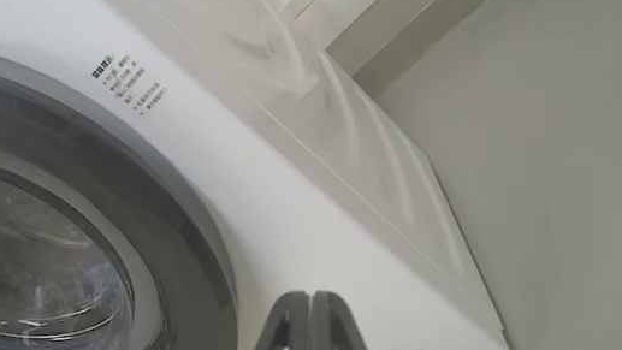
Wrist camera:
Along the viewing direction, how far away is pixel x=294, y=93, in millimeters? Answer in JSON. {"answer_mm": 608}
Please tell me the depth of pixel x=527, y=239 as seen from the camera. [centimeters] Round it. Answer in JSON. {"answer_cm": 73}
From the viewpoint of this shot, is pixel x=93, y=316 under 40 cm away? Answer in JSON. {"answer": false}
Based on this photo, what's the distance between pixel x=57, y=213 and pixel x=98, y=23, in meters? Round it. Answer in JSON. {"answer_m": 0.18}
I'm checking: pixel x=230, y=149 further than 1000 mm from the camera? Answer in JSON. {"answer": false}
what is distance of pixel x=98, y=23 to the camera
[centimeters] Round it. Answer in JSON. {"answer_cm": 41}
